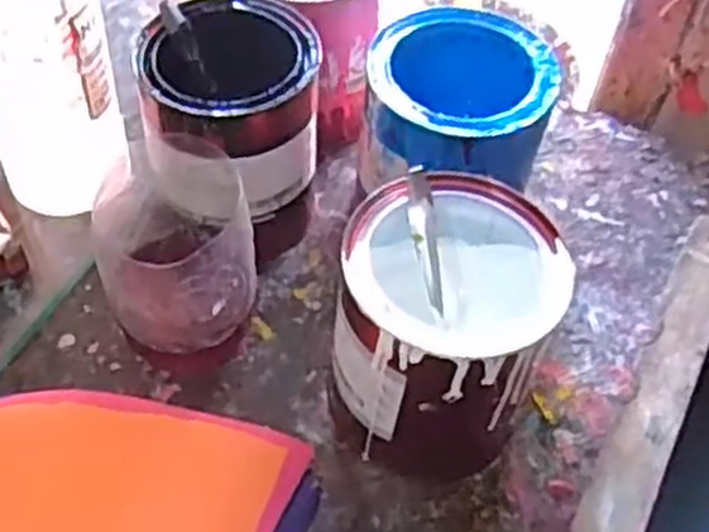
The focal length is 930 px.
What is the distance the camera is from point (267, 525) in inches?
19.33

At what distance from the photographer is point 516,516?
20.69 inches

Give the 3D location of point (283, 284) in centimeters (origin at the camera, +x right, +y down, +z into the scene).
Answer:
(-4.7, 1.2, 61.0)

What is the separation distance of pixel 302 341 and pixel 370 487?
104 mm

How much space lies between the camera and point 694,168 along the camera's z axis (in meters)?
0.706

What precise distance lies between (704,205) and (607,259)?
0.301 ft

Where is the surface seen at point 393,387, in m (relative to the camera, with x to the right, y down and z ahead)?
(0.019, 0.060, 0.468)

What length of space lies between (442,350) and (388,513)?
5.31 inches

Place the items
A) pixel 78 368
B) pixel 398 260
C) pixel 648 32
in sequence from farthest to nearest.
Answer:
pixel 648 32, pixel 78 368, pixel 398 260

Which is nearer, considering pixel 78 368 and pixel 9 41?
pixel 9 41

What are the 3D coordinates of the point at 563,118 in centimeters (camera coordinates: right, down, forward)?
(16.0, -11.4, 73.0)

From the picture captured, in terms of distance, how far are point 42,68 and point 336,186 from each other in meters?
0.227

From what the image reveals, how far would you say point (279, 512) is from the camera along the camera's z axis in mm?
496

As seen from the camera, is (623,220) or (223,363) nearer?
(223,363)

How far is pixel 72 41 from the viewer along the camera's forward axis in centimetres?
52.1

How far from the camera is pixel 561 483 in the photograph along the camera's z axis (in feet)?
1.767

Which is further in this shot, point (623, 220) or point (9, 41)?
point (623, 220)

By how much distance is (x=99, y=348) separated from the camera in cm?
57.0

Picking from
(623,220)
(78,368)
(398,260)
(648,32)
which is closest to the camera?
(398,260)

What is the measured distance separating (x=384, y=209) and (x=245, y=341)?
5.95 inches

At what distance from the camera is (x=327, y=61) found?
0.624 metres

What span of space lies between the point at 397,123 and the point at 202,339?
0.164 metres

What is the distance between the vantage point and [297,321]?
595 mm
